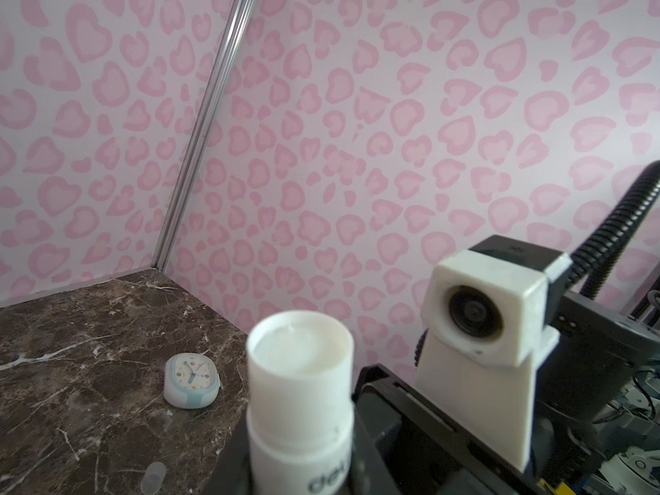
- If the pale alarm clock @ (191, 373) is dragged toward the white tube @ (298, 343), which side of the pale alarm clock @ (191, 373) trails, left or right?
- Left.
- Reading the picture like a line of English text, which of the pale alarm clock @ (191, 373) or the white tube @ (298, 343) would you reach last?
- The white tube.
